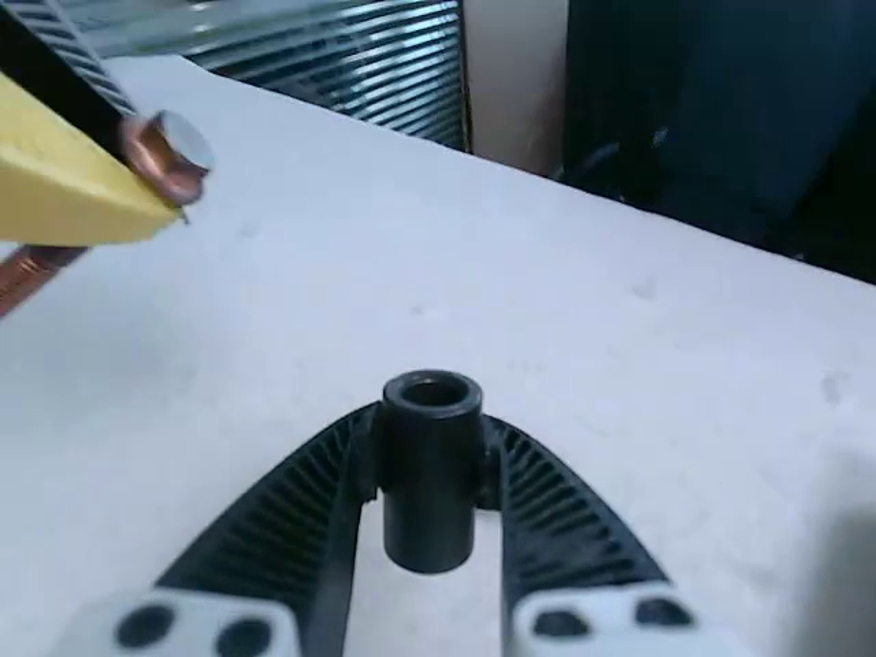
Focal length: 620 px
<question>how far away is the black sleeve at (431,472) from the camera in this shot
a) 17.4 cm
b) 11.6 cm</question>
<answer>b</answer>
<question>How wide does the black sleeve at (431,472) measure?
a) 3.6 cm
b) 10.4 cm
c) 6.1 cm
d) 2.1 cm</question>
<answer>d</answer>
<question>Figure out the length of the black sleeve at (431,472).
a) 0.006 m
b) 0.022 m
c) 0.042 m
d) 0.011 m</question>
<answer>c</answer>
